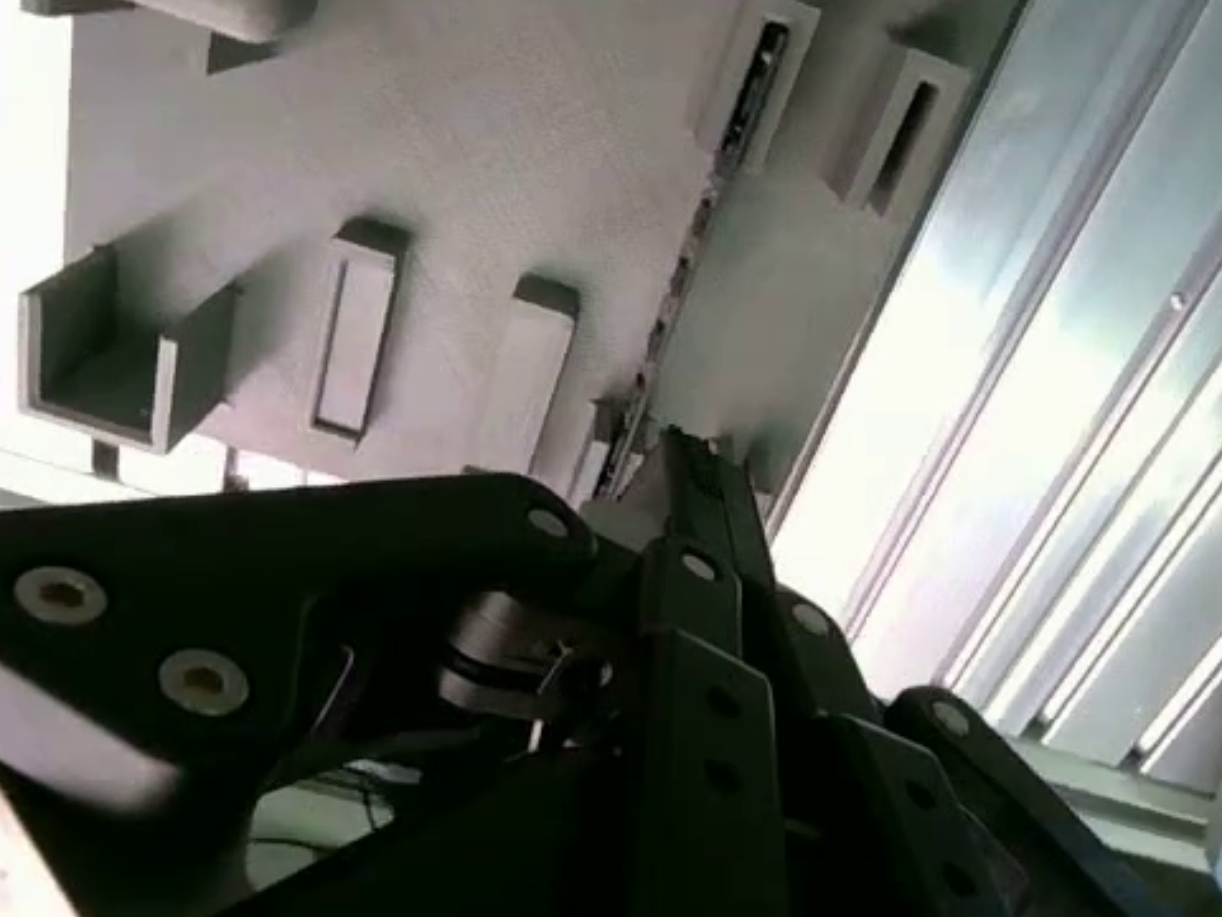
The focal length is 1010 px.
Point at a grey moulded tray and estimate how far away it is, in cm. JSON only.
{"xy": [110, 374], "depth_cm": 26.6}
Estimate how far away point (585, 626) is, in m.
0.114
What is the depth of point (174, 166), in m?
0.252
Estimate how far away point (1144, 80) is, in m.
0.239
